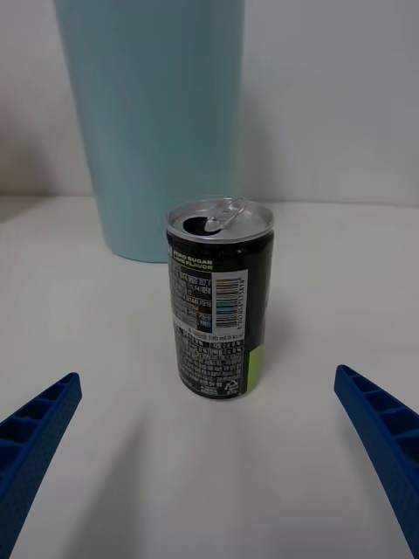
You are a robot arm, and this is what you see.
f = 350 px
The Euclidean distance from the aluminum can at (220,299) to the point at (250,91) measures 35.2 centimetres.
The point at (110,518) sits 14.6 centimetres from the camera.
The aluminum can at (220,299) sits 16.0 centimetres from the camera.
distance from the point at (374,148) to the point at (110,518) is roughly 46.7 centimetres
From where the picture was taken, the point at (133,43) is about 23.7 centimetres away.
